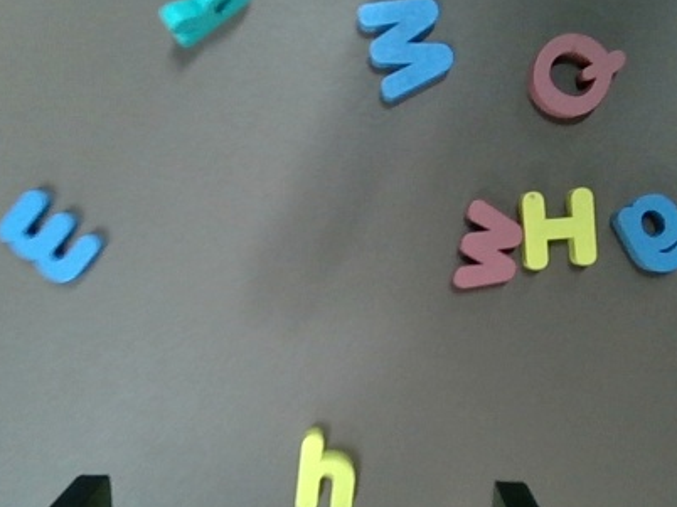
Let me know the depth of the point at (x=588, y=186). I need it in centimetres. 27.4 cm
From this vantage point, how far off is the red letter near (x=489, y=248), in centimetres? 26.6 cm
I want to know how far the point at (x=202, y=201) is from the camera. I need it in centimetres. 27.0 cm
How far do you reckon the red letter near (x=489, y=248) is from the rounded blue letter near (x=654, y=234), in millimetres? 73 mm
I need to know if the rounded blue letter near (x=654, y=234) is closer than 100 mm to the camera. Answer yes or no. no
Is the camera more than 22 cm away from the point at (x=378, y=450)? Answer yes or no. yes
